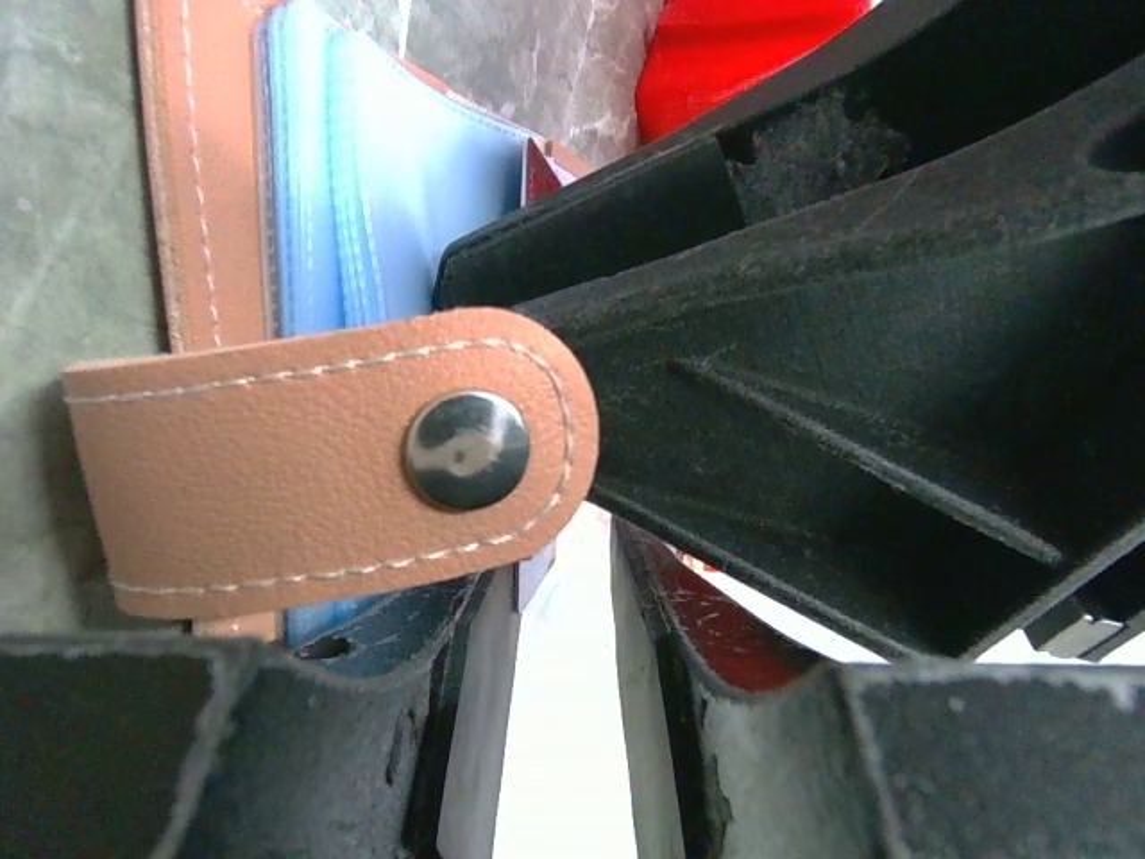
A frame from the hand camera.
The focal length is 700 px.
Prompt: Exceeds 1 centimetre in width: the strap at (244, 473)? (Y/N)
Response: Y

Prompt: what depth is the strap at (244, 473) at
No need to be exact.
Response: approximately 6 centimetres

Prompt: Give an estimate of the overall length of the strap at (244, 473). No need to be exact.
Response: approximately 5 centimetres

